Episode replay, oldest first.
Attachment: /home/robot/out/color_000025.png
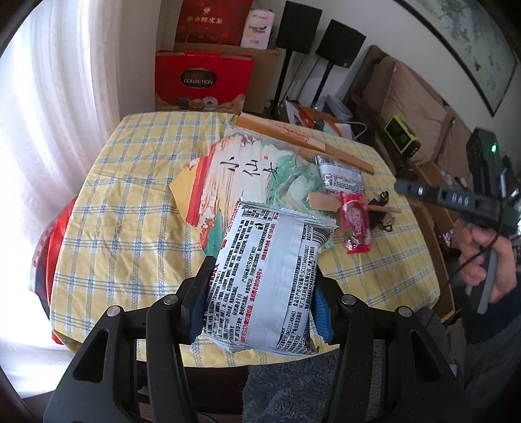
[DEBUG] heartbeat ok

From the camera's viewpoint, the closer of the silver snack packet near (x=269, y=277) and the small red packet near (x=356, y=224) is the silver snack packet.
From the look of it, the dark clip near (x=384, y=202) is 30.1 centimetres from the camera.
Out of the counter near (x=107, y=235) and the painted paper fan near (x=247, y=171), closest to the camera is the counter.
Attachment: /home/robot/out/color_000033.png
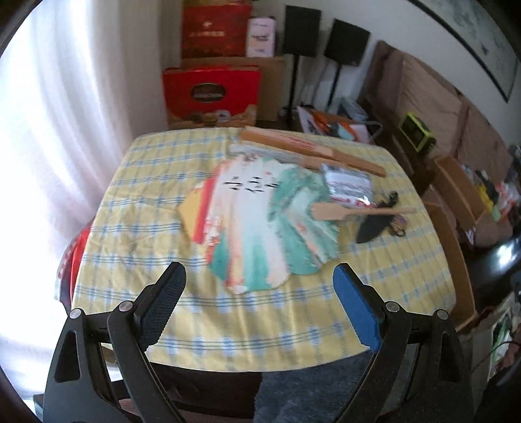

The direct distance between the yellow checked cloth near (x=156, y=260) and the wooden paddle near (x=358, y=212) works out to 26.9 centimetres.
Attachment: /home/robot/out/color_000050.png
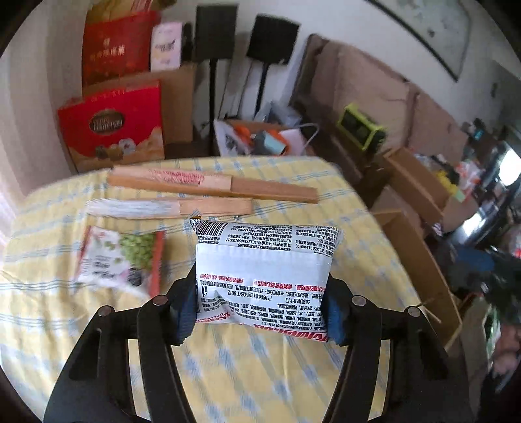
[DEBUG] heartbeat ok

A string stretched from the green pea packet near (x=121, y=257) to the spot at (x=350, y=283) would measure 24.0 centimetres.
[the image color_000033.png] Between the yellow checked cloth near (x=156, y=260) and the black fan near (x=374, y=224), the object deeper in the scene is the black fan.
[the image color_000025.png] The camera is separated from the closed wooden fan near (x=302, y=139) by 35.1 centimetres.
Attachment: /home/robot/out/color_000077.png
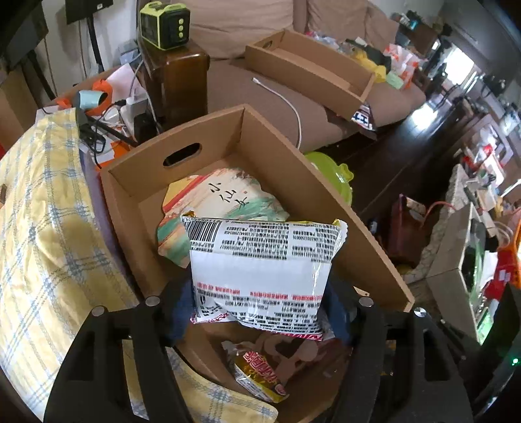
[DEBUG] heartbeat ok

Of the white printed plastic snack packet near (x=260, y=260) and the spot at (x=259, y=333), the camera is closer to the white printed plastic snack packet near (x=260, y=260).
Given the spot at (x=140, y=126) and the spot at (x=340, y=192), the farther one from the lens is the spot at (x=340, y=192).
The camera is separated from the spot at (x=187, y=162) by 31.4 centimetres.
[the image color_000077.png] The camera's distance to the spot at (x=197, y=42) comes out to 45.0 centimetres.
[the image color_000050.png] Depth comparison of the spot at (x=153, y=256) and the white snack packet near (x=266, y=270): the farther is the spot at (x=153, y=256).
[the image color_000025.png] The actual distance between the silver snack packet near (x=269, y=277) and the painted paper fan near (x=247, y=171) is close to 18.2 centimetres.
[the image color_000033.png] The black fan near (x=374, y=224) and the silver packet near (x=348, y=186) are 7.1 centimetres apart.
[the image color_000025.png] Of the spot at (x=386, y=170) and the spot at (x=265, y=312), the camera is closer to the spot at (x=265, y=312).
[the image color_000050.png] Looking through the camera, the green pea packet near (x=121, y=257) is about 15.3 centimetres away.
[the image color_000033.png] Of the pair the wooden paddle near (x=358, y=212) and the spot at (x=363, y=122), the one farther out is the spot at (x=363, y=122).
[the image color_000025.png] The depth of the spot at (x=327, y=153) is 35.6 centimetres.
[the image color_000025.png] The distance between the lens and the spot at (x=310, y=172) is 28.0 centimetres.
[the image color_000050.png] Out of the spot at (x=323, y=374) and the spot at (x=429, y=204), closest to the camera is the spot at (x=323, y=374).
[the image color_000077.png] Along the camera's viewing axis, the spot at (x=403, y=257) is 68.9 centimetres out.
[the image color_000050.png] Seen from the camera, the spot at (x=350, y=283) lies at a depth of 19.9 centimetres.
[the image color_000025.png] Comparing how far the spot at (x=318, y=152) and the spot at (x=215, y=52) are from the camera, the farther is the spot at (x=215, y=52).
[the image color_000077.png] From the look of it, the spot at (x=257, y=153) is 32.2 centimetres from the camera.
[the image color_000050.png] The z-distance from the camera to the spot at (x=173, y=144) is 62.8 centimetres.
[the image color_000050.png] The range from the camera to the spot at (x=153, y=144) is 51.2 centimetres.
